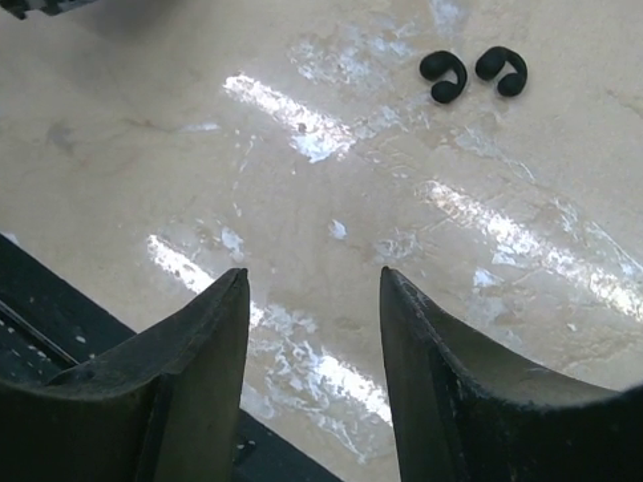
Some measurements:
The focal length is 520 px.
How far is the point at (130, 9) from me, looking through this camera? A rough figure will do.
approximately 314 mm

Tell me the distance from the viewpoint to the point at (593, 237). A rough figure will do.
approximately 253 mm

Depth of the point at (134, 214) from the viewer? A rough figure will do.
approximately 301 mm

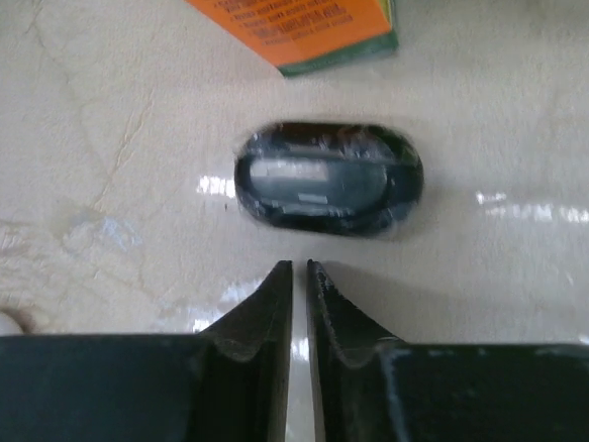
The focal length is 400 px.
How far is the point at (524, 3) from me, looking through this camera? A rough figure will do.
approximately 132 mm

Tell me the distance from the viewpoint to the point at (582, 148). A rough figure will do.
approximately 126 mm

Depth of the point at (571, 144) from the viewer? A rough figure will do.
approximately 127 mm

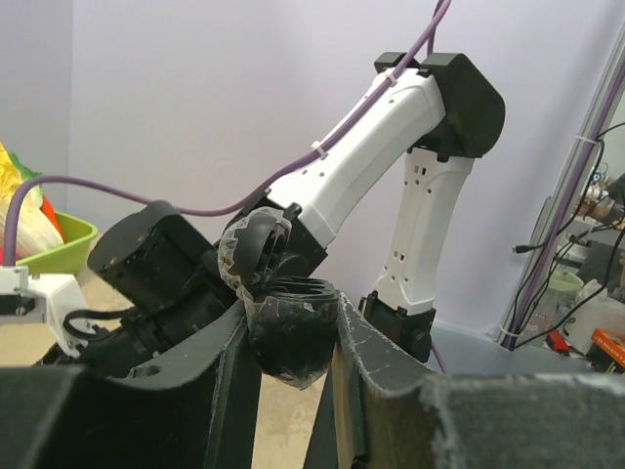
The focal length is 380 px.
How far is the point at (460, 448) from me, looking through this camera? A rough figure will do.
approximately 30 mm

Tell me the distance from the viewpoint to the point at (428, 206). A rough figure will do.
approximately 421 mm

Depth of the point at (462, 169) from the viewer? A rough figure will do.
approximately 408 mm

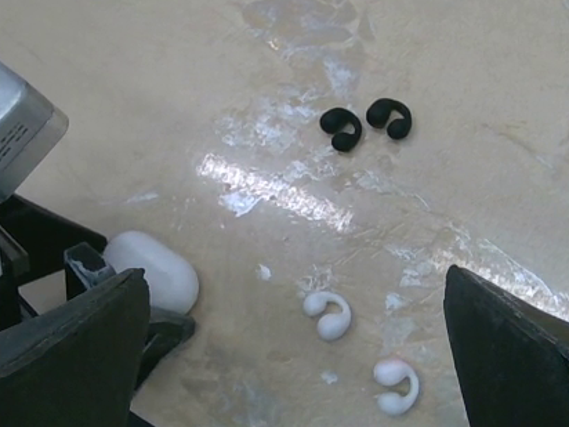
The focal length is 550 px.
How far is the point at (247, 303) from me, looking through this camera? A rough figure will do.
approximately 319 mm

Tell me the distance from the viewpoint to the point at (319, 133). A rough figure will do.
approximately 334 mm

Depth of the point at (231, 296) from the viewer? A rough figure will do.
approximately 323 mm

